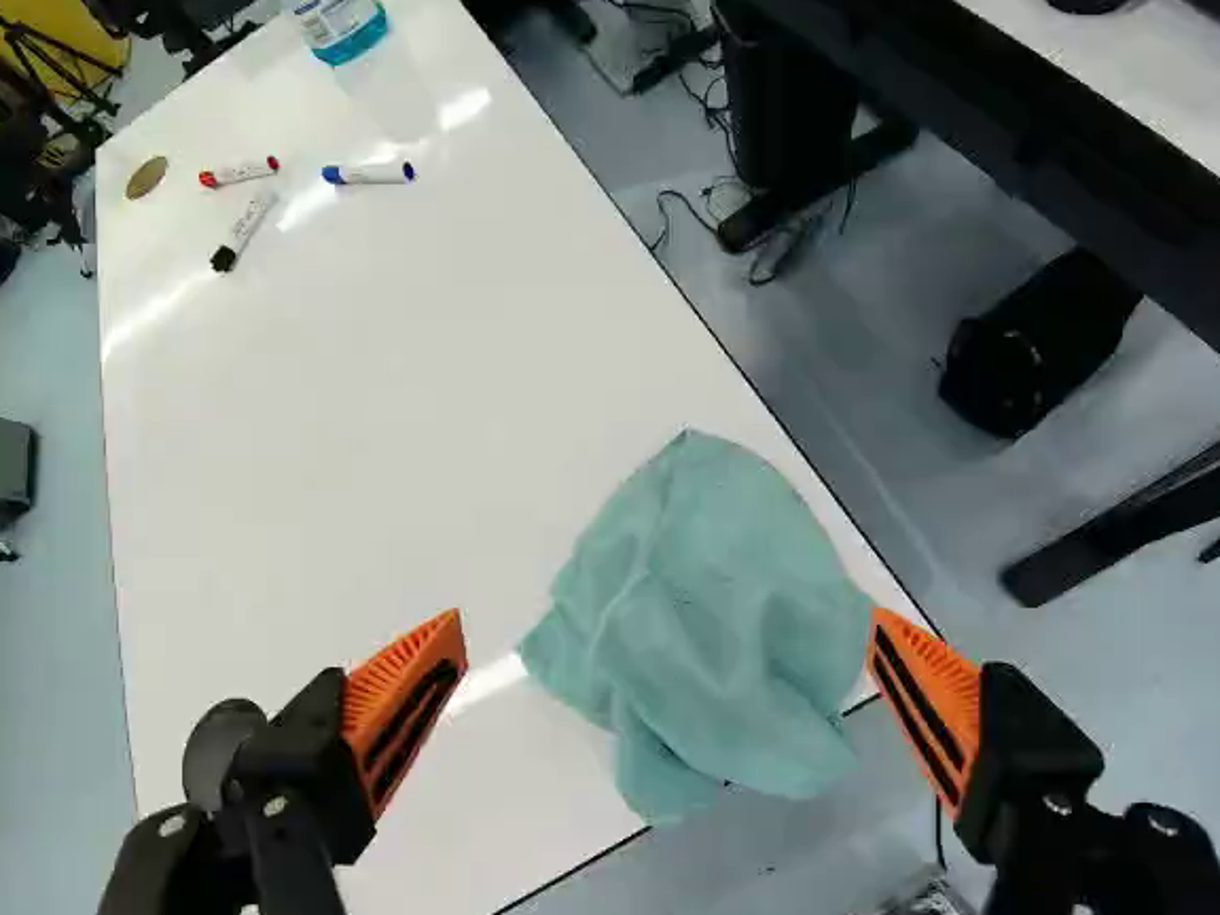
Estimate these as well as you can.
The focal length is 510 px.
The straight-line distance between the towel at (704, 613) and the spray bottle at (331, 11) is 0.868m.
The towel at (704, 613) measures 0.181m across.
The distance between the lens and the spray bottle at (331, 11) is 0.605m.
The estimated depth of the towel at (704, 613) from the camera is 0.275m.
